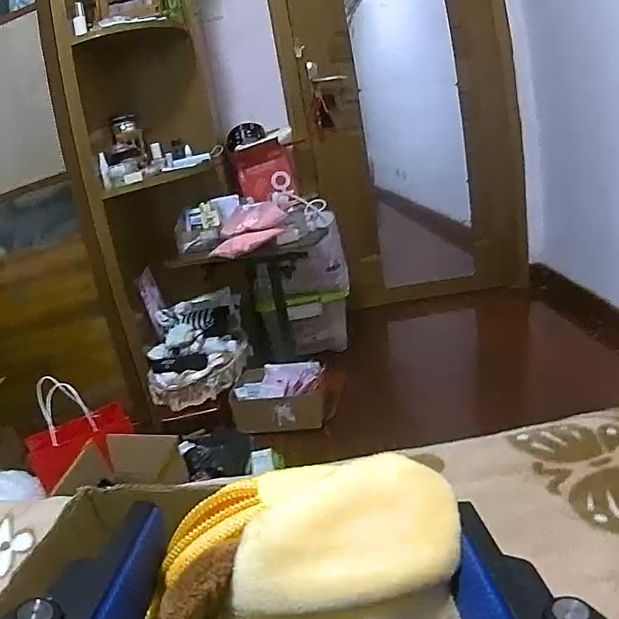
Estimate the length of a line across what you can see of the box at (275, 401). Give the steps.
Physical span ≈ 24.7 cm
Opposite edges: (229, 401), (325, 401)
Apparent span = 325 - 229 = 96 px
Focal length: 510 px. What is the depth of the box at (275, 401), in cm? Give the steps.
Distance from the camera = focal length * physical span / apparent span = 510 * 24.7 / 96 = 131.2 cm
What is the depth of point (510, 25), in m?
1.550
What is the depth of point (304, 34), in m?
1.556
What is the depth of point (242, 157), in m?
1.584
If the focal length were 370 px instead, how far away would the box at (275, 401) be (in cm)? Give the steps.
Distance from the camera = focal length * physical span / apparent span = 370 * 24.7 / 96 = 95.2 cm
